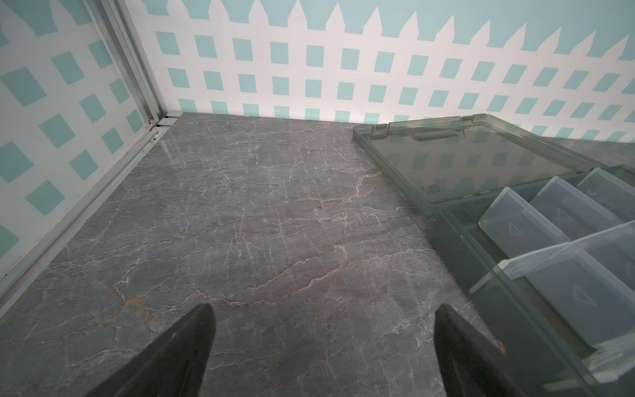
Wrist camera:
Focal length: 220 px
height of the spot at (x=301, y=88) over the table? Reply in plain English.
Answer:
Relative to the table, the height of the spot at (x=301, y=88) is 1.4 inches.
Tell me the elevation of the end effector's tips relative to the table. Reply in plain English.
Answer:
The tool tip's height over the table is 3.7 inches.
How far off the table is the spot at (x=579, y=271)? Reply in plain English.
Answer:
Relative to the table, the height of the spot at (x=579, y=271) is 1.8 inches.
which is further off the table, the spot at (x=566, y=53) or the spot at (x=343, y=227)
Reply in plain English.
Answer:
Of the spot at (x=566, y=53) and the spot at (x=343, y=227), the spot at (x=566, y=53) is higher.
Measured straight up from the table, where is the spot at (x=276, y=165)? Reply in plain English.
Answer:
The spot at (x=276, y=165) is 0.0 inches above the table.
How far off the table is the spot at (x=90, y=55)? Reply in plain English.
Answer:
Relative to the table, the height of the spot at (x=90, y=55) is 3.3 inches.
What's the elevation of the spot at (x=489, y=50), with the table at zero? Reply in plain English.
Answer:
Measured up from the table, the spot at (x=489, y=50) is at 4.6 inches.
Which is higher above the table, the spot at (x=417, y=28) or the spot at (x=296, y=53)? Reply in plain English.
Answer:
Of the spot at (x=417, y=28) and the spot at (x=296, y=53), the spot at (x=417, y=28) is higher.
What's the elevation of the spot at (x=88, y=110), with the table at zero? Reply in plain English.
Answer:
Measured up from the table, the spot at (x=88, y=110) is at 1.2 inches.
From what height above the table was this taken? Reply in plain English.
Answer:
The camera is 7.7 inches above the table.
